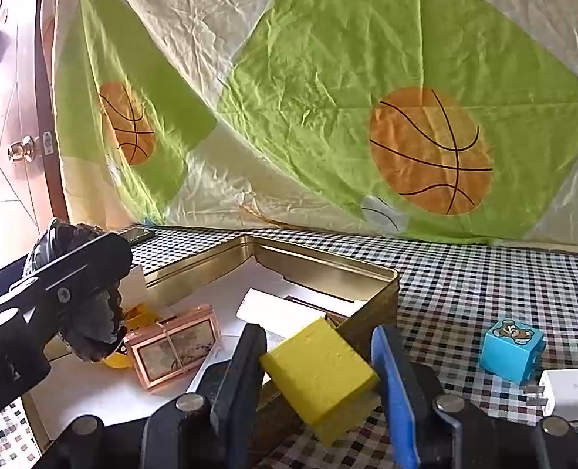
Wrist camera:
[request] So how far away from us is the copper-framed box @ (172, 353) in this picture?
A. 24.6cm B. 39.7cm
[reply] A.
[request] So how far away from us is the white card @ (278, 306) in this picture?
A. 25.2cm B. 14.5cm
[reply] A.
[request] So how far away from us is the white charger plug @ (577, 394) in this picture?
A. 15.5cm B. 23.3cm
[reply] A.
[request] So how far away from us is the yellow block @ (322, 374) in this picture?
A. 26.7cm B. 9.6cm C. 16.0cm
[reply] B.
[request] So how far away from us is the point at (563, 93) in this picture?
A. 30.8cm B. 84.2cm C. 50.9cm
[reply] A.
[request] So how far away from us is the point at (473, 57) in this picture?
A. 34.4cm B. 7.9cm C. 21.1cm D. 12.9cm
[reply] A.
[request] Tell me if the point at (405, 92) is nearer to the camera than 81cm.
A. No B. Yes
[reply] B.
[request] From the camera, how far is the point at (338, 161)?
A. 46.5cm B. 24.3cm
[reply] A.
